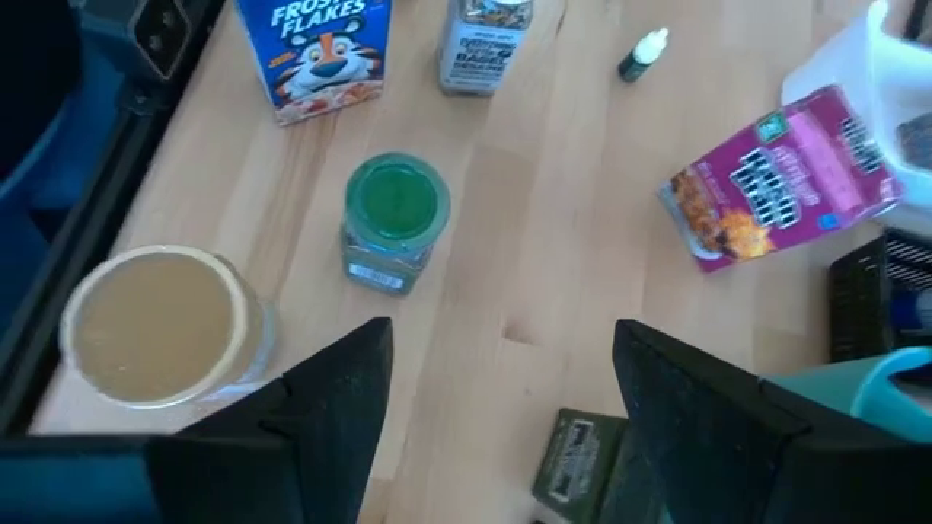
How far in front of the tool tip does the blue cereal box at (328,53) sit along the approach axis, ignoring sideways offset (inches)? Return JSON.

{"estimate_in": 7.4}

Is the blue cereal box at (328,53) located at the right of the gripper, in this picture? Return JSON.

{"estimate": false}

